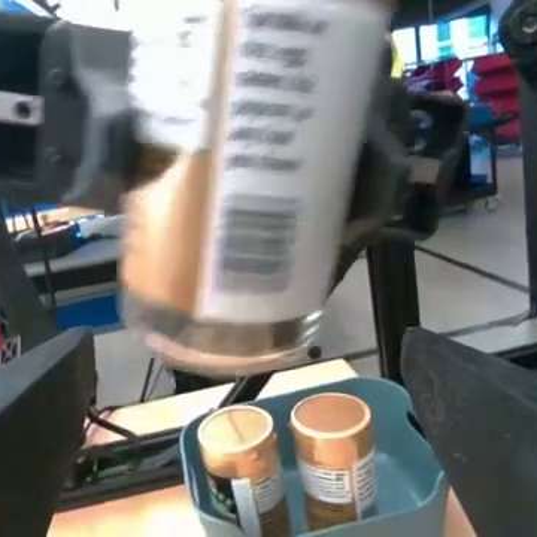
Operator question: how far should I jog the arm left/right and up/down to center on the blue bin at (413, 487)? 17.1 centimetres right and 26.1 centimetres down
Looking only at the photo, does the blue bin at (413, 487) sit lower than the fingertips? yes
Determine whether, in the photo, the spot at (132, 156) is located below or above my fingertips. above
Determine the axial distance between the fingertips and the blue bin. 23.2 centimetres
